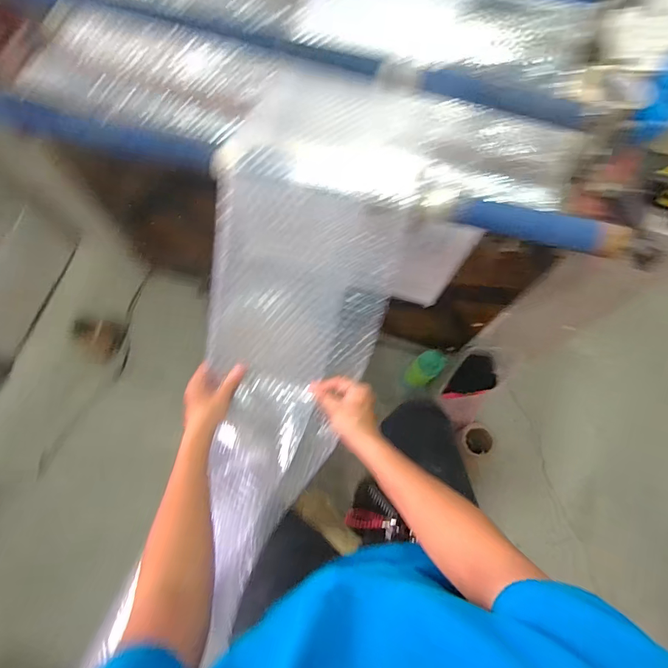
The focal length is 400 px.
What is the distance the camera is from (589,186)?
0.578m

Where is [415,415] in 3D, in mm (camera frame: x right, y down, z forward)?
(145, 147, 707)

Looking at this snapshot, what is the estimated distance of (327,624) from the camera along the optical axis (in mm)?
290

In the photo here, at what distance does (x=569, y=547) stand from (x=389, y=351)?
29.40 inches

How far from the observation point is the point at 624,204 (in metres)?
0.560

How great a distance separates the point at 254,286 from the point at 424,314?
53.3 cm

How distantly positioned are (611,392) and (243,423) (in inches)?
44.34

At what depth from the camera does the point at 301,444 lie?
0.553 m

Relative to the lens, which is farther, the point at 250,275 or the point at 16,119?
the point at 16,119

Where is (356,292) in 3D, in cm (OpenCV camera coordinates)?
(2.9, -5.2, 51.7)

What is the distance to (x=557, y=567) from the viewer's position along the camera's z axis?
1071 mm

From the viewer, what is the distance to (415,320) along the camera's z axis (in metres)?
0.980

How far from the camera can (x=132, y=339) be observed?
124.5cm

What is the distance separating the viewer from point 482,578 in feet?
1.226

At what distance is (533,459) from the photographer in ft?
3.770

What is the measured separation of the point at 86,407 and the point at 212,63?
3.280ft

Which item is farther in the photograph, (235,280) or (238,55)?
(238,55)

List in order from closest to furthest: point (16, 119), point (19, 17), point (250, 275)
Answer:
1. point (250, 275)
2. point (19, 17)
3. point (16, 119)

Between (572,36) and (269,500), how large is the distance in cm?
86.7

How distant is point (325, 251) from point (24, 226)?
1105mm

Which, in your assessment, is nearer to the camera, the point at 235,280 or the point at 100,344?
the point at 235,280

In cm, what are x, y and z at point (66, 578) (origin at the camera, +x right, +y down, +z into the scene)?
(-75.1, 68.5, 106.8)

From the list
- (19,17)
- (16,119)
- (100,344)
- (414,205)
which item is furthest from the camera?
(100,344)
